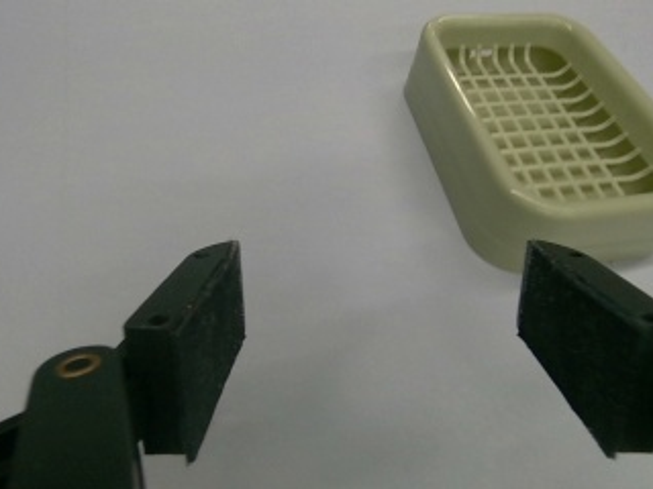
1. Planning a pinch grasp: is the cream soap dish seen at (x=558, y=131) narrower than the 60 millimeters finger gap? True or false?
false
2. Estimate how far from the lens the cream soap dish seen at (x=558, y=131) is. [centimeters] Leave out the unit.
18.9
